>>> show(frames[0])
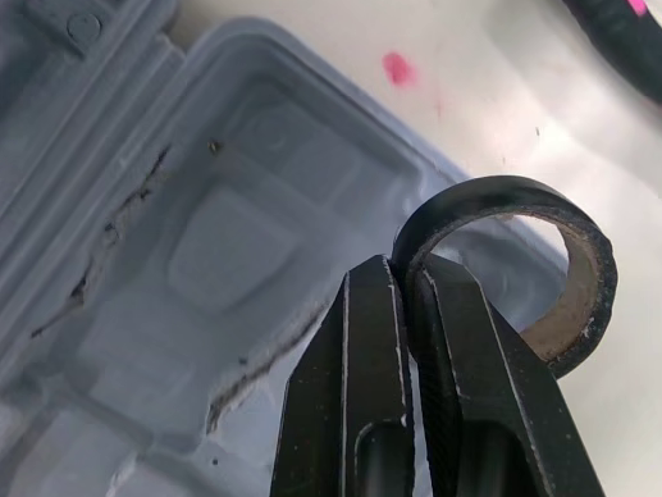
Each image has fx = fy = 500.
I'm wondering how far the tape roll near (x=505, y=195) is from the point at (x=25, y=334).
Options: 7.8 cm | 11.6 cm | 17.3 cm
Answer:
11.6 cm
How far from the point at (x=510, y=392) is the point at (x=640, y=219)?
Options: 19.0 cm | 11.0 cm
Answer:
11.0 cm
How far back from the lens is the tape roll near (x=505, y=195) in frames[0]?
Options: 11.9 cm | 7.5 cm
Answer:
7.5 cm
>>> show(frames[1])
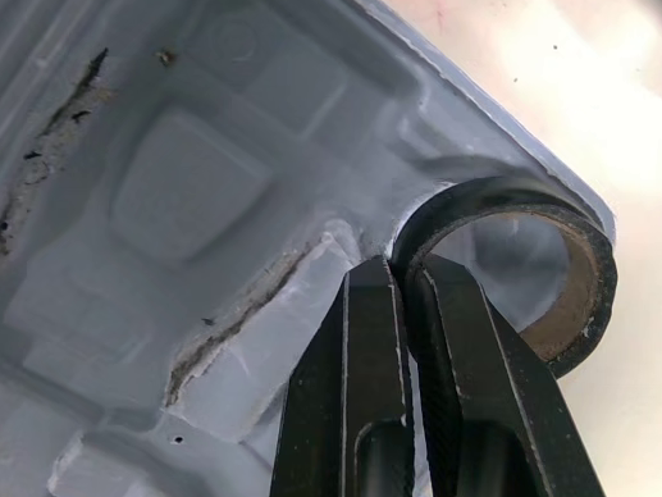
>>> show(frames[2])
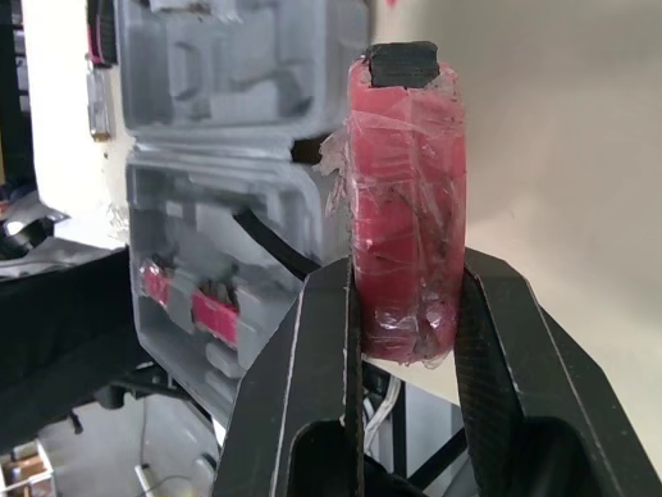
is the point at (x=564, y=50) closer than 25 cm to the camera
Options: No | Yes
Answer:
Yes
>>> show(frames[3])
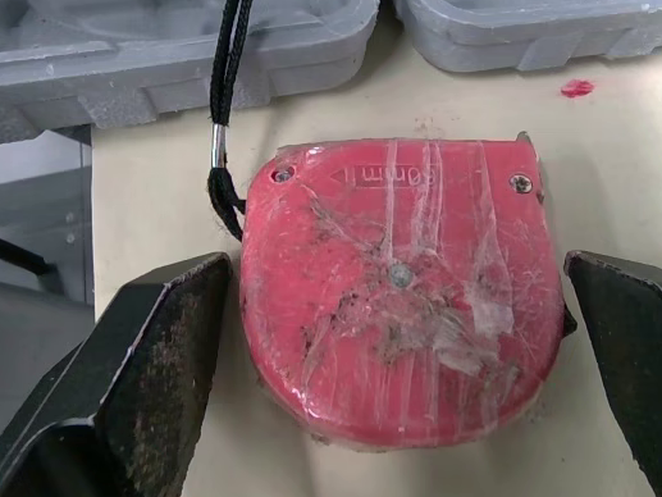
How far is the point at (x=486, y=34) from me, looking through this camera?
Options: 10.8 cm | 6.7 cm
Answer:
10.8 cm
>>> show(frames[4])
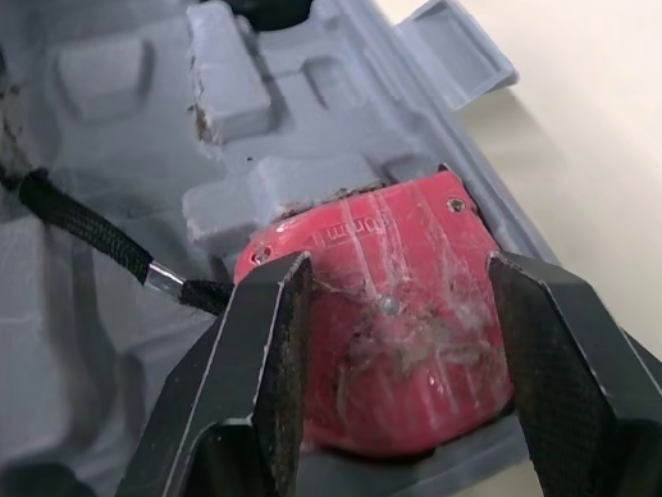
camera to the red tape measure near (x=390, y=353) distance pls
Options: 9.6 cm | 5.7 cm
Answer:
9.6 cm
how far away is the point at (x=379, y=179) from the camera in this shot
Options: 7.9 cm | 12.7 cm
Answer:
12.7 cm
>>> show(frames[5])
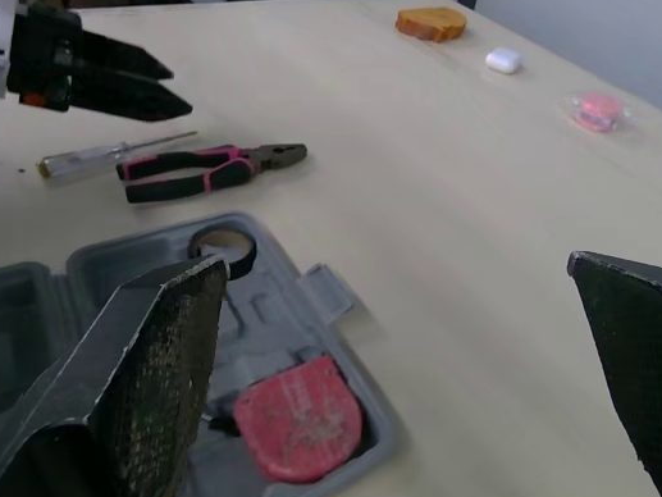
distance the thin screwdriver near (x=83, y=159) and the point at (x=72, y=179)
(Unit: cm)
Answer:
2.2 cm
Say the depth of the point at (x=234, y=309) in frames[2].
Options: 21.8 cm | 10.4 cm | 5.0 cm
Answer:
21.8 cm
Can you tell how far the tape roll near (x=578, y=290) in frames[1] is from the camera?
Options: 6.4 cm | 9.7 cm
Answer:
9.7 cm
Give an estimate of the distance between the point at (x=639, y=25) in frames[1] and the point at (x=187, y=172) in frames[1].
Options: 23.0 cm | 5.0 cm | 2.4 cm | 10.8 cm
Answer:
10.8 cm
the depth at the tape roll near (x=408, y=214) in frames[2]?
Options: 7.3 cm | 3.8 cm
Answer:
7.3 cm
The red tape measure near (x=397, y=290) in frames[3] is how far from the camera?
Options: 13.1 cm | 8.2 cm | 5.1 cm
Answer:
8.2 cm
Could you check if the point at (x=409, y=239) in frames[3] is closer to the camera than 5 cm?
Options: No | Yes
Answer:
No
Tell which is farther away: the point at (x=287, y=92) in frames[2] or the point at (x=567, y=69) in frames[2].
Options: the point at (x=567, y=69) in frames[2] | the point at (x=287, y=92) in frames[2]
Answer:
the point at (x=287, y=92) in frames[2]
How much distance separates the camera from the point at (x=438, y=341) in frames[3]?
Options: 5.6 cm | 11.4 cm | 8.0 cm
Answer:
8.0 cm
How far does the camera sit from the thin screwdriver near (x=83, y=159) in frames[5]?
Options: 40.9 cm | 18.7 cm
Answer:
40.9 cm
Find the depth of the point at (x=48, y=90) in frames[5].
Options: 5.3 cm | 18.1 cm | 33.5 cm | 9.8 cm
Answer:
33.5 cm
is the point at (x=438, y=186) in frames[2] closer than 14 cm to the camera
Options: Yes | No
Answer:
Yes
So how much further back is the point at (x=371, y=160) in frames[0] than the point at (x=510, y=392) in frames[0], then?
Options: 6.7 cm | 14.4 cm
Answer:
6.7 cm
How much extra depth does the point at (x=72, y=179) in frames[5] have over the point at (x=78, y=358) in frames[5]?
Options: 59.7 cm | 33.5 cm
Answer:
33.5 cm
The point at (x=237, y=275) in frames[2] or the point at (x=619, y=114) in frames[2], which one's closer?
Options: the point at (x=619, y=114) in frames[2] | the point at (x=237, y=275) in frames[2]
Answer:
the point at (x=619, y=114) in frames[2]
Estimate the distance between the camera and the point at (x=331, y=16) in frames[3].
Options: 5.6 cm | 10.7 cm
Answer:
10.7 cm
